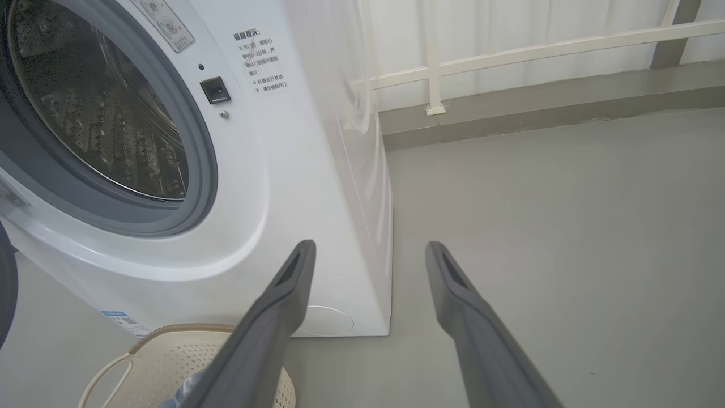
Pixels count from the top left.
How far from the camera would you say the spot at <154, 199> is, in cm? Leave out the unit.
43.6
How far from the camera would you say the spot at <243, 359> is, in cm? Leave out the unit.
6.0
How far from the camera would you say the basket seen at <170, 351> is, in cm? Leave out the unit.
48.4
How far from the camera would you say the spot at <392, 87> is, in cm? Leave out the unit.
105.1
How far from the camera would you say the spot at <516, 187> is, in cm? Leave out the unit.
72.9
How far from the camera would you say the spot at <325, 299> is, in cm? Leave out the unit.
42.4
